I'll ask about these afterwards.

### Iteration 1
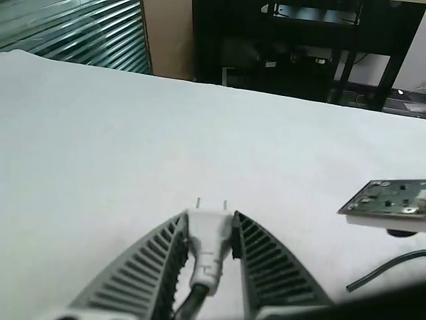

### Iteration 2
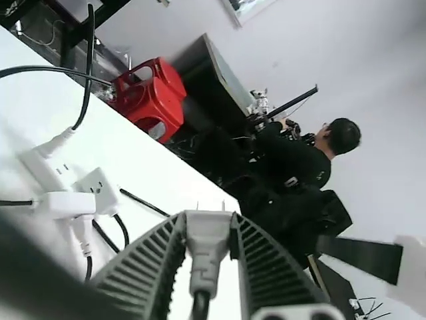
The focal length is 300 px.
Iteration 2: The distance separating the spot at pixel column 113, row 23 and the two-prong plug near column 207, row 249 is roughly 176.8 cm.
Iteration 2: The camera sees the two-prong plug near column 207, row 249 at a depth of 11.6 cm.
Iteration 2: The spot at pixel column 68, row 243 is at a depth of 27.8 cm.
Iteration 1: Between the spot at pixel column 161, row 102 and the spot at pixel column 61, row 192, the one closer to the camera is the spot at pixel column 61, row 192.
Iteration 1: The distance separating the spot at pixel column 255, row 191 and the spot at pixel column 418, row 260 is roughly 13.0 cm.
